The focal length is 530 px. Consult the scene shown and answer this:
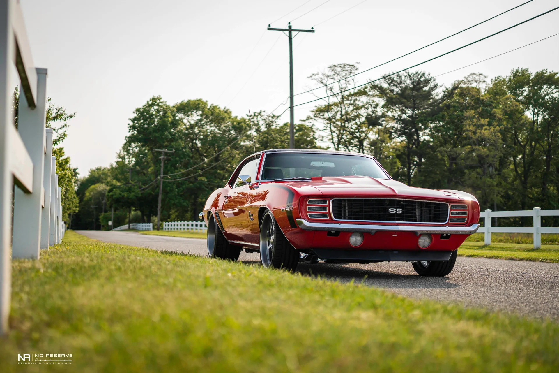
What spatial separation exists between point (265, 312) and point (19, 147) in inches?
67.2

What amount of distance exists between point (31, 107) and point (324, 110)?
47.2 meters

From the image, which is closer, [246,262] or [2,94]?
[2,94]

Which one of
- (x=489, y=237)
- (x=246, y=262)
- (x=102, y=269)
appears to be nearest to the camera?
(x=102, y=269)

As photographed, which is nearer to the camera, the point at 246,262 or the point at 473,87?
the point at 246,262

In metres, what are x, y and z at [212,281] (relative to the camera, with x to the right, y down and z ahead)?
(-0.48, 0.68, 3.79)

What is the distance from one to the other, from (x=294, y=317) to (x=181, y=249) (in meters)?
10.5

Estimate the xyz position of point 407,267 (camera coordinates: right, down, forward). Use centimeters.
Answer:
(197, 124, 814)

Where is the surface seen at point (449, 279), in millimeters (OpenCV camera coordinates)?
(2041, 1114, 6328)

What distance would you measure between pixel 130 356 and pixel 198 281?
178 centimetres

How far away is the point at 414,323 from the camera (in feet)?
9.43

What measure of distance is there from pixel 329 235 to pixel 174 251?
4.06 metres

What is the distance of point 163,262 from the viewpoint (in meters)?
5.23

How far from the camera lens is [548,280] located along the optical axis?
6.21 meters

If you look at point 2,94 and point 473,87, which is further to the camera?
point 473,87

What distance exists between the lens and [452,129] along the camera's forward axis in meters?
51.8

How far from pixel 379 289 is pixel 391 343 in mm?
2188

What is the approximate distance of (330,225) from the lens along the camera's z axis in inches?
223

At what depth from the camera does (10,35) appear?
2441 mm

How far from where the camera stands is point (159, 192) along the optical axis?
60.3m

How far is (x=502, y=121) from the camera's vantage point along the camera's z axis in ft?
160

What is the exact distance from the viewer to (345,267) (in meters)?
7.82

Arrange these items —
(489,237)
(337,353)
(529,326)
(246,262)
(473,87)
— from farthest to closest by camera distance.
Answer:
(473,87)
(489,237)
(246,262)
(529,326)
(337,353)
